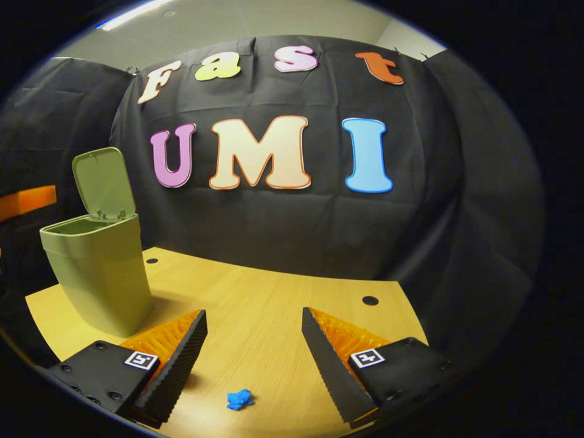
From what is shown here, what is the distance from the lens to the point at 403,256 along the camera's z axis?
650 mm

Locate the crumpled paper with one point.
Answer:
[239,399]

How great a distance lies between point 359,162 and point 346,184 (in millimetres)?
102

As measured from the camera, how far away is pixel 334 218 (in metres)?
0.648

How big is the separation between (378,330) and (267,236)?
0.504 meters

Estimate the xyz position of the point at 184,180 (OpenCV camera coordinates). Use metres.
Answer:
(-0.427, -0.183, 0.687)

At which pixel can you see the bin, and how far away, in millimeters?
(100,279), 198 millimeters

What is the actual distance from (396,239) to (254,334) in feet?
1.888

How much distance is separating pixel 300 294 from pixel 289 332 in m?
0.178

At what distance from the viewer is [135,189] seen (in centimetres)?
72.1

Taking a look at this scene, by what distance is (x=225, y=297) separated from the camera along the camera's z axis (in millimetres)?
488

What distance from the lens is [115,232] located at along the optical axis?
9.98 inches

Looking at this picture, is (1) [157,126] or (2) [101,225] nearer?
(2) [101,225]

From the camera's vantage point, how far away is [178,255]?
0.710m

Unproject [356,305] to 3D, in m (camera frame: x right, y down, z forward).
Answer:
(0.200, 0.281, 0.500)

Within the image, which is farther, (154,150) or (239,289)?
(154,150)

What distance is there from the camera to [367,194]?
0.621m

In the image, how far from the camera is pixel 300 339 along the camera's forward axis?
0.359m

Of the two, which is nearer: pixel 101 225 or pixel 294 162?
pixel 101 225
